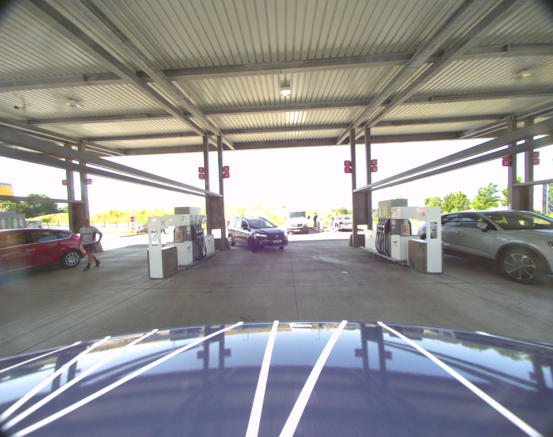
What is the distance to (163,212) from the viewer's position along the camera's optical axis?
49787mm

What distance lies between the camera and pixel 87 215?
10.1 meters

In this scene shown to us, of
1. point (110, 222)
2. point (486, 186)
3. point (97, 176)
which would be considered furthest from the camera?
point (110, 222)

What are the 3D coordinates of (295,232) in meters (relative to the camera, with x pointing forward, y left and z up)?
(17.55, -1.61, -1.18)

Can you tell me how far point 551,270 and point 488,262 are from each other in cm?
112

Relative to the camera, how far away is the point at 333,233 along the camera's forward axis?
18068 mm

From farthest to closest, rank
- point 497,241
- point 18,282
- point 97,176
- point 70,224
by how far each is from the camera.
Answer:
point 70,224
point 18,282
point 497,241
point 97,176

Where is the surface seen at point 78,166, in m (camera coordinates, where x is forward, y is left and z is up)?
(2.98, 2.93, 0.77)

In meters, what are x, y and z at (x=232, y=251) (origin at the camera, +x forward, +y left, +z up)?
(10.59, 2.34, -1.71)

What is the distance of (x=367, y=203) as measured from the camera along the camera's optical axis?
30.6 feet

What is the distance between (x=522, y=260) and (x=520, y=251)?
0.58 ft

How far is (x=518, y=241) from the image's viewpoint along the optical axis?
4.19m

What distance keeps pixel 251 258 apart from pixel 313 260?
2.60 meters

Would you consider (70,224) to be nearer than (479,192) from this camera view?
Yes

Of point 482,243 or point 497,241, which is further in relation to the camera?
point 482,243

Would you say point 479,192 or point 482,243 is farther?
point 479,192

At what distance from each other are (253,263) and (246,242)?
2478 millimetres

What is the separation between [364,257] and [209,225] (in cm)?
699

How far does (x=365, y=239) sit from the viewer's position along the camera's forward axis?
8304mm

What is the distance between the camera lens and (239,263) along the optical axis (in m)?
7.58

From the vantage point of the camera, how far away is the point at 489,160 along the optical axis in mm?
3112

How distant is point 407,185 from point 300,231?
1151 centimetres

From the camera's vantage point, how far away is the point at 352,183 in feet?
30.6
